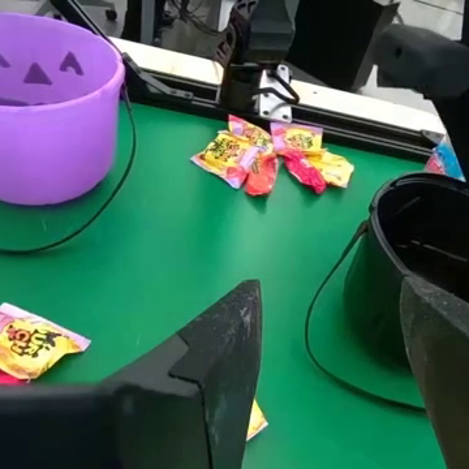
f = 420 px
- Check the distance from my fingertips to the black bucket at pixel (447, 236).
- 38.9 centimetres
